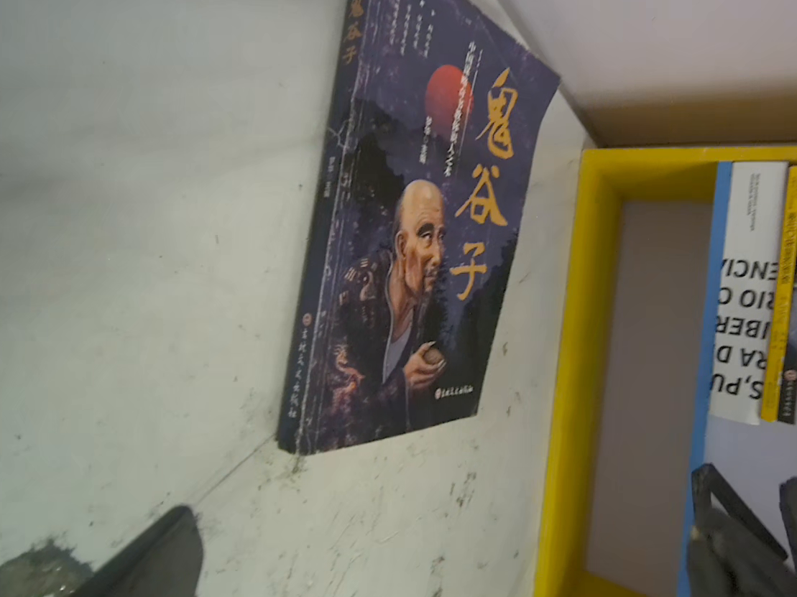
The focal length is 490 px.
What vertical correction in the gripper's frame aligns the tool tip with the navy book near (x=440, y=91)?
1.9 in up
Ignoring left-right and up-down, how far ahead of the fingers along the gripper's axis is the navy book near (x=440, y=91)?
roughly 7.6 in
